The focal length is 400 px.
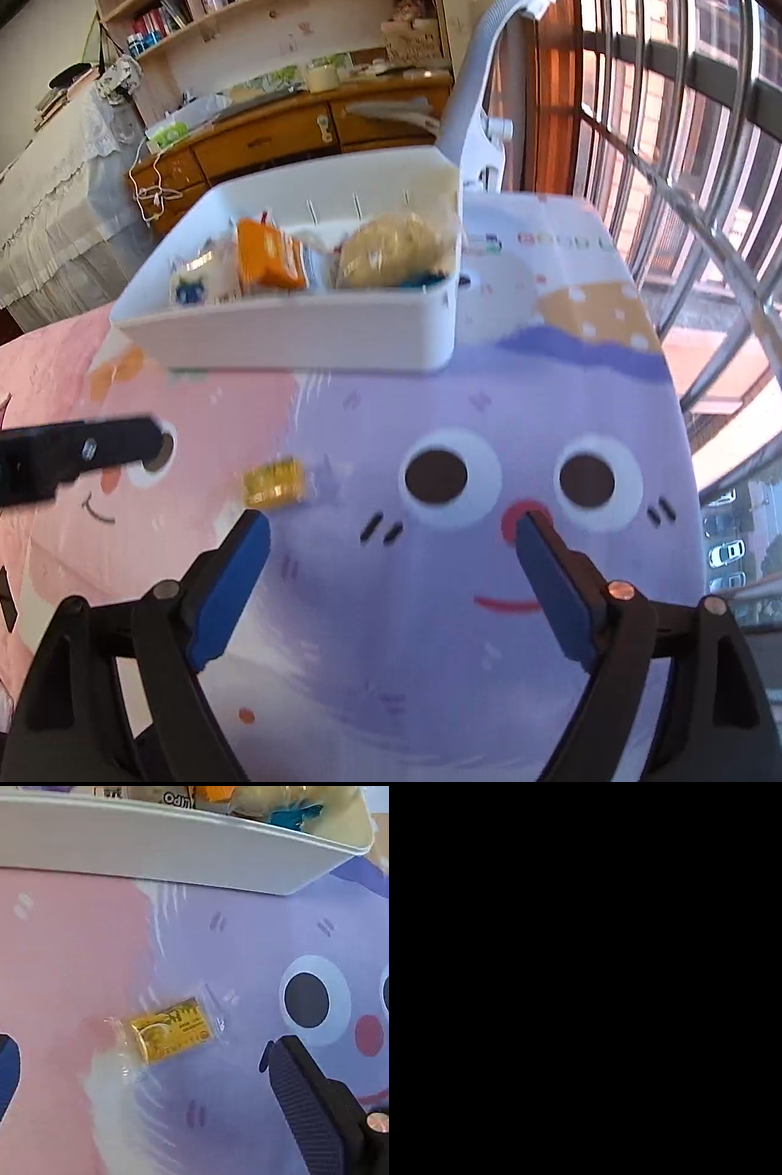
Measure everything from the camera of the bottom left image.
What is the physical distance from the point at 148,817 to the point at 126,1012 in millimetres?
117

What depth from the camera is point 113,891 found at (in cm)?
25.2

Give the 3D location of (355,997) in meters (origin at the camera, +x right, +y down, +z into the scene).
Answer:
(0.127, 0.016, 0.297)

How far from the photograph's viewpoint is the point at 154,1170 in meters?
0.222

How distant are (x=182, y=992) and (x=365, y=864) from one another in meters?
0.220

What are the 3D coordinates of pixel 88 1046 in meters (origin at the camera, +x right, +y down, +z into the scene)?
(-0.062, 0.040, 0.227)

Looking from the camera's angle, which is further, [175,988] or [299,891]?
[299,891]

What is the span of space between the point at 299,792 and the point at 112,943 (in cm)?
15.7

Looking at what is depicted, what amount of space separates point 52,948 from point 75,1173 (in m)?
0.139

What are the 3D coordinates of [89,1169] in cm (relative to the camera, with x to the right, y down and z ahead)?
(-5.8, 11.5, 21.1)

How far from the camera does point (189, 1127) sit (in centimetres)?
23.5

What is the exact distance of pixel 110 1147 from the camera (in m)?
0.218

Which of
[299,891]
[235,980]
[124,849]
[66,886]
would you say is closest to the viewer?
[124,849]

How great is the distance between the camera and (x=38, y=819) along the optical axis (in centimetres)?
17.7

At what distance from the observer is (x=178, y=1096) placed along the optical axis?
9.35 inches

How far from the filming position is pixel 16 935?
22.6 cm

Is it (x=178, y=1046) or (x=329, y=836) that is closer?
(x=178, y=1046)

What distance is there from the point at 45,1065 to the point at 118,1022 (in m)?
0.052

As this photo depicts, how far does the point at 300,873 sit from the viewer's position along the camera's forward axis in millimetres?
248

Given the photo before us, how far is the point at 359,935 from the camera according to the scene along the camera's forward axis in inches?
12.32

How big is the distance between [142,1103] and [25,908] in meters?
0.142

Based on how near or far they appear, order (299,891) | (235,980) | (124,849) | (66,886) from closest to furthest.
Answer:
(124,849) < (66,886) < (235,980) < (299,891)
